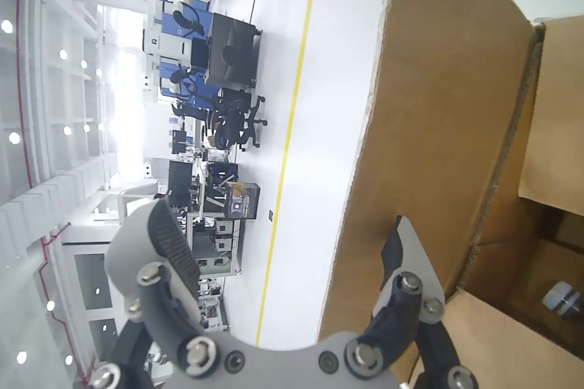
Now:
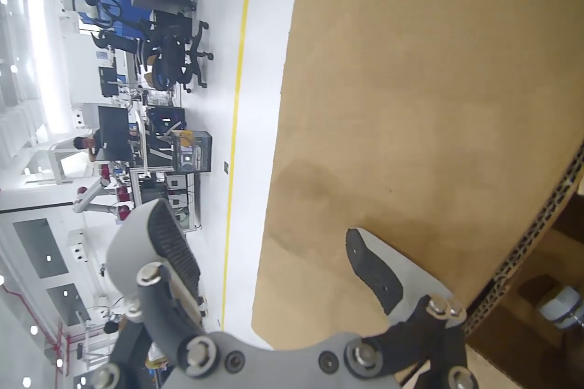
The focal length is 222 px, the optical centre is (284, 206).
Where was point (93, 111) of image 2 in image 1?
[161, 165]
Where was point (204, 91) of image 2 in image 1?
[257, 150]
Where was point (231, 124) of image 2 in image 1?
[279, 177]
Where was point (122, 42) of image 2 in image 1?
[193, 111]
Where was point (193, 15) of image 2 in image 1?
[252, 91]
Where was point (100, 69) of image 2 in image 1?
[173, 131]
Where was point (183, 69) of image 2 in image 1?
[241, 132]
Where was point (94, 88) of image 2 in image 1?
[165, 146]
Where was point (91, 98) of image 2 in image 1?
[160, 154]
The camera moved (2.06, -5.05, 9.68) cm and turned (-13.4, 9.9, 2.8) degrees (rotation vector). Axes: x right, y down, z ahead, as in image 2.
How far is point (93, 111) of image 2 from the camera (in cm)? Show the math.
Same point in image 1: (161, 165)
Lens distortion: too large to triangulate
Depth by eye ~ 474.8 cm
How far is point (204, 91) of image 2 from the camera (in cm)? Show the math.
Same point in image 1: (257, 150)
Lens distortion: small
Corrected for the turn = (257, 150) rotated by (13.4, -9.9, -2.8) degrees = (208, 89)
Disparity in x = 208 - 204 = 4 px, too small to triangulate
Depth by eye ~ 267.6 cm
